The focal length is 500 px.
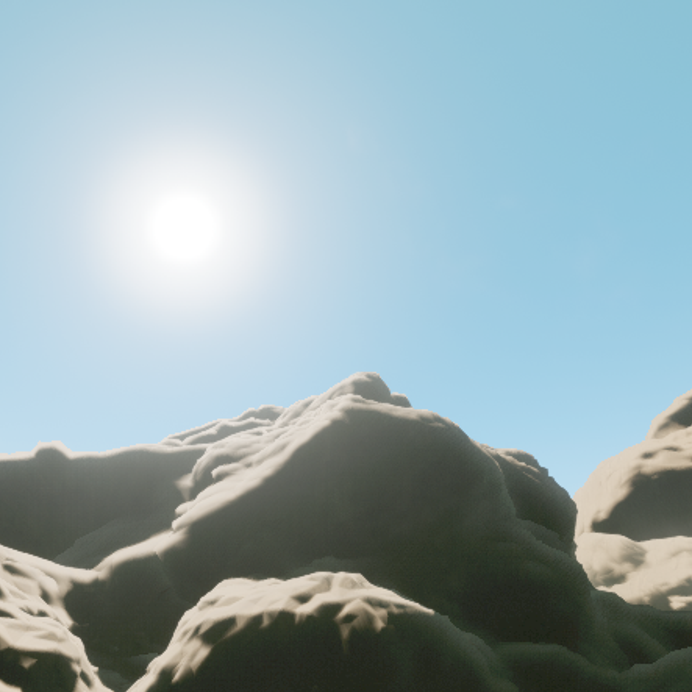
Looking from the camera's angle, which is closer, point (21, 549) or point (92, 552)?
point (92, 552)

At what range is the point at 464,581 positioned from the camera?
27025 millimetres

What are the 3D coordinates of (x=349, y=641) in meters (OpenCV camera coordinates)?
(0.06, 8.73, 14.09)

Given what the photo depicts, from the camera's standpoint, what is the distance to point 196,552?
2329 centimetres

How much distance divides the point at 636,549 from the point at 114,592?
81714mm

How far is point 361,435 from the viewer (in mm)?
33504

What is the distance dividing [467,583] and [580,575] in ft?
21.8

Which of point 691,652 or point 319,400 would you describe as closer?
point 691,652

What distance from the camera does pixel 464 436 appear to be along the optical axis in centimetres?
3608

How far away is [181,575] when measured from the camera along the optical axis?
2193cm

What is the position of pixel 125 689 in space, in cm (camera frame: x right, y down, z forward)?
(-851, 1343, 1823)

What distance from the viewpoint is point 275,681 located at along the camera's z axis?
1323cm

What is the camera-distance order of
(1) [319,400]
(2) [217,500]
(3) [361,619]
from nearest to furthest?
(3) [361,619] → (2) [217,500] → (1) [319,400]

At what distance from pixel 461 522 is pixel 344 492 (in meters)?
7.69

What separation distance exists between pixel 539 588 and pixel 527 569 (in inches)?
44.8

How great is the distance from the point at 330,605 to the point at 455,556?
15.3m

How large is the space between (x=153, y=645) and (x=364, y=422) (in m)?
18.3

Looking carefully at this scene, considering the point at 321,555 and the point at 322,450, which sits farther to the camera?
the point at 322,450

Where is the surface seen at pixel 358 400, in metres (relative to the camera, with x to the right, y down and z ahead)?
(0.85, 4.64, 38.04)

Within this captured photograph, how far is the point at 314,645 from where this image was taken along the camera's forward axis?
1412 cm

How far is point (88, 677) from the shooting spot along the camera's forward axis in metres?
16.2

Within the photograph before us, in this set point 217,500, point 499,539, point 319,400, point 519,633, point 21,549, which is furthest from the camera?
point 319,400

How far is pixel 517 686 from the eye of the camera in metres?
18.1
